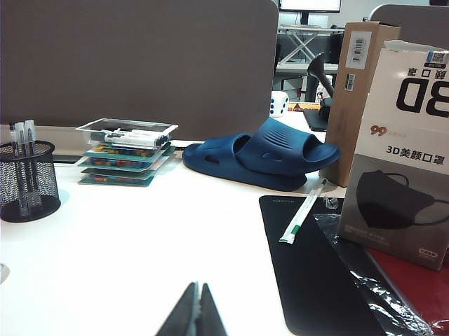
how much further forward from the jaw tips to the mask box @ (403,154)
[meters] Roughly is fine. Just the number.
0.26
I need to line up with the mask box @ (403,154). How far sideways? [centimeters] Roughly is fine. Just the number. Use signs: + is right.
20
